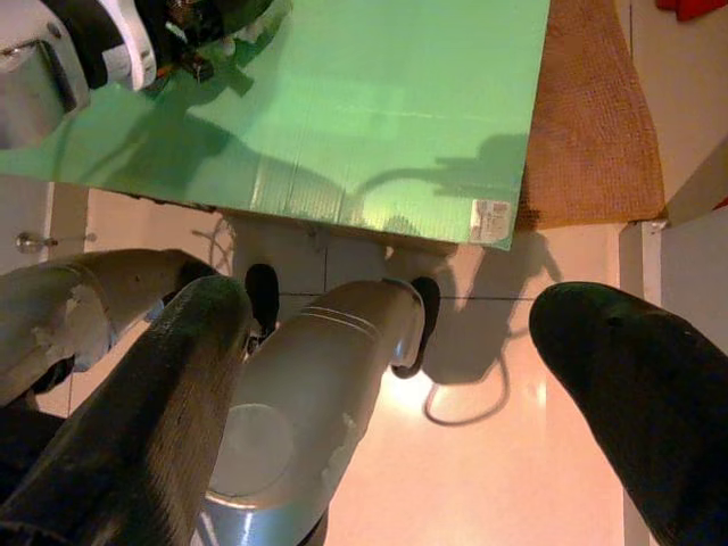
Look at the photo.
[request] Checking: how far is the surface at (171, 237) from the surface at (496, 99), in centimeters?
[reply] 70.4
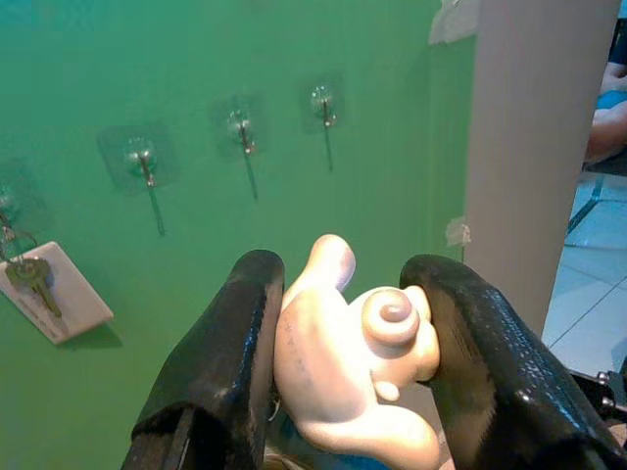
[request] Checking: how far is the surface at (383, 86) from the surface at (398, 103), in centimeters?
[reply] 3.0
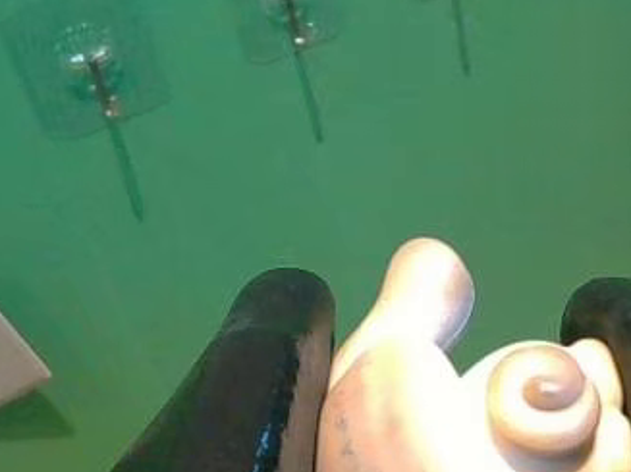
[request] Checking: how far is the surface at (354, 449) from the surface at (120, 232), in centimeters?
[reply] 28.6
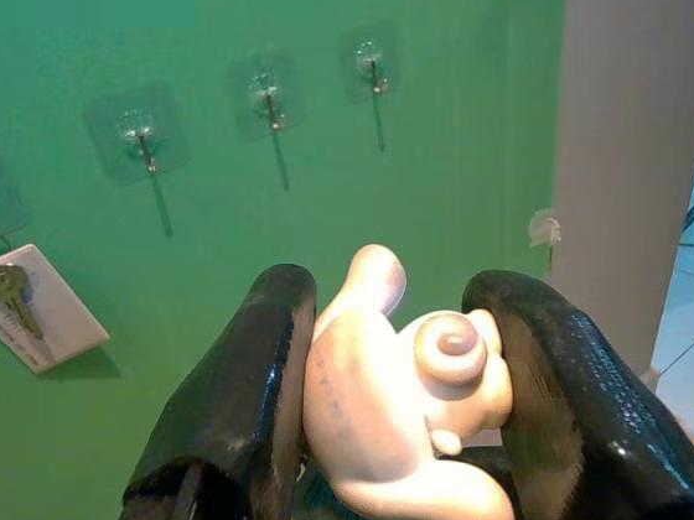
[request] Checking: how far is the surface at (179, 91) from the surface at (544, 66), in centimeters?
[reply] 36.2
